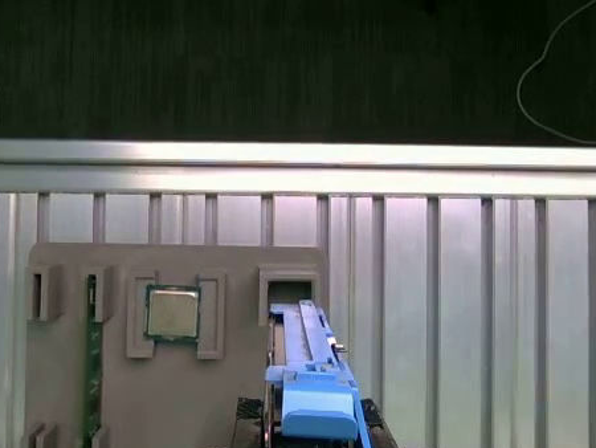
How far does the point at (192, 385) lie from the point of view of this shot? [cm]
Approximately 36.3 cm.
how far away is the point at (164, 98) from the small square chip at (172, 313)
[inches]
Approximately 35.6 in.
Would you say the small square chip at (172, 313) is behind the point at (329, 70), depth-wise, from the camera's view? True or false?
False.
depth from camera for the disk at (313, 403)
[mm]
Approximately 129 mm.
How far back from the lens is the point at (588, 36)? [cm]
Approximately 123.5 cm.
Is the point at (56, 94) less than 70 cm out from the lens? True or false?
False.
